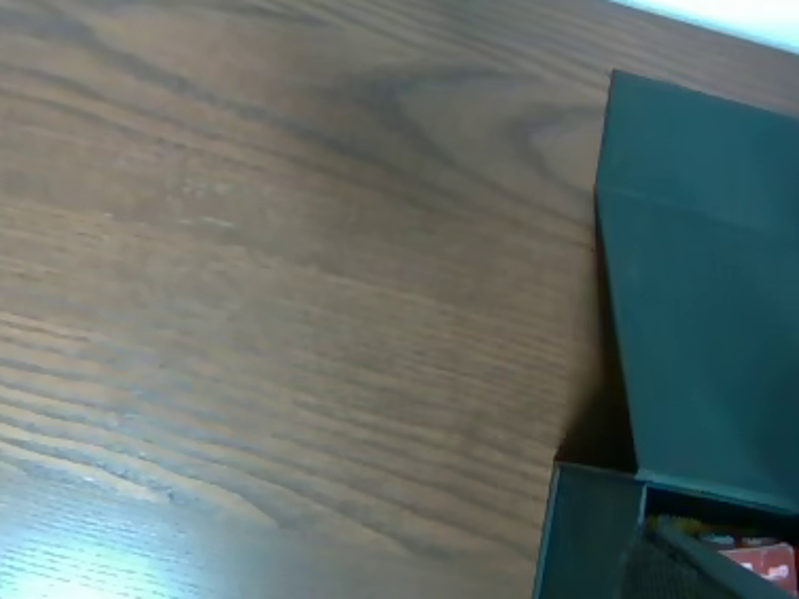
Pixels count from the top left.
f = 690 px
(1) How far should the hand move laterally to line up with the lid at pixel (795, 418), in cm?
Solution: Right: 25.2 cm.
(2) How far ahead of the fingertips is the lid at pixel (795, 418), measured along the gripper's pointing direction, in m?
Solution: 0.217 m.
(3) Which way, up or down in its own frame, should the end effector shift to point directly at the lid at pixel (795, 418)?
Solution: Down.
